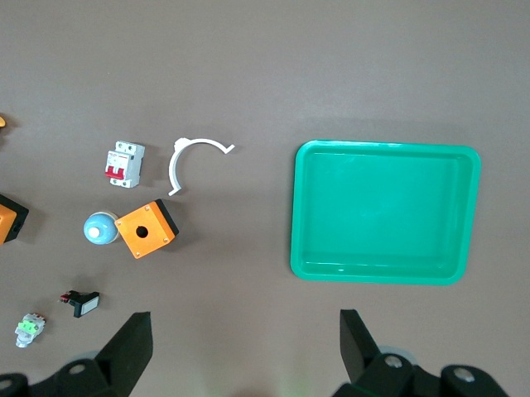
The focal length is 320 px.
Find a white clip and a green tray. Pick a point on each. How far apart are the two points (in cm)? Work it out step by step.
White clip: at (183, 142), depth ≈ 58.1 cm
Green tray: at (383, 211), depth ≈ 60.9 cm
Offset in the image plane ≈ 39.5 cm
Depth offset = 60.9 - 58.1 = 2.8 cm
Distance = √(offset in the image plane² + depth offset²) = √(39.5² + 2.8²) = 39.6 cm
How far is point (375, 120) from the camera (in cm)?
58.1
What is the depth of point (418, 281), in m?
0.605
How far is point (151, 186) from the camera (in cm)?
61.1
